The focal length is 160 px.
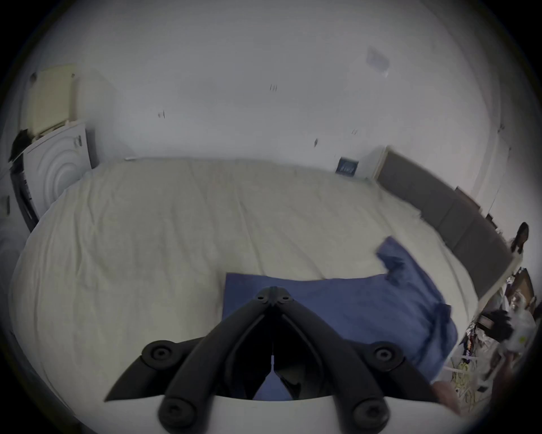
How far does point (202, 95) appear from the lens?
65.9 centimetres

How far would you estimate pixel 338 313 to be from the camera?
0.27m

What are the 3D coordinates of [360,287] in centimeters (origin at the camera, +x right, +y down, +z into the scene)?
(21.3, 16.8, 32.5)

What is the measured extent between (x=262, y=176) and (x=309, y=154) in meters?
0.46

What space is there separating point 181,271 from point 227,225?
170mm

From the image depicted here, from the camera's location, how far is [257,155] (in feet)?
3.05

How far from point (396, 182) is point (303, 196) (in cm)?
79.7

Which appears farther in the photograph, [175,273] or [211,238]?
[211,238]

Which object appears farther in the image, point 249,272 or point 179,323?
point 249,272

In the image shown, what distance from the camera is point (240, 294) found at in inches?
10.50

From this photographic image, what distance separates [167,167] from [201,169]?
17.1 cm

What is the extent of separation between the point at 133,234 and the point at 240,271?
0.29 meters

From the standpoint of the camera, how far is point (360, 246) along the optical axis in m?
0.45

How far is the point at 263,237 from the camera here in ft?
1.30

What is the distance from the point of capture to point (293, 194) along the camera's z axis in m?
0.61

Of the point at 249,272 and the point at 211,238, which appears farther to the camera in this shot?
the point at 211,238

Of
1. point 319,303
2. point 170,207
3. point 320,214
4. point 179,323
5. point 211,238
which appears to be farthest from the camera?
point 320,214

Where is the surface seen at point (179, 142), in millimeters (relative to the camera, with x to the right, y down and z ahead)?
(-545, -444, 788)

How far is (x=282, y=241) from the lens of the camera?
0.40 meters

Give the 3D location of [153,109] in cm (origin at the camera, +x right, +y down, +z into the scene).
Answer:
(-68.6, -62.5, 62.6)

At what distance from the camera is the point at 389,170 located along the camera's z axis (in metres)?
0.95

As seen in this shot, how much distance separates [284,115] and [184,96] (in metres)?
0.58

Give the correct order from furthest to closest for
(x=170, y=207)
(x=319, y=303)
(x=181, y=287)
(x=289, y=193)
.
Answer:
1. (x=289, y=193)
2. (x=170, y=207)
3. (x=319, y=303)
4. (x=181, y=287)
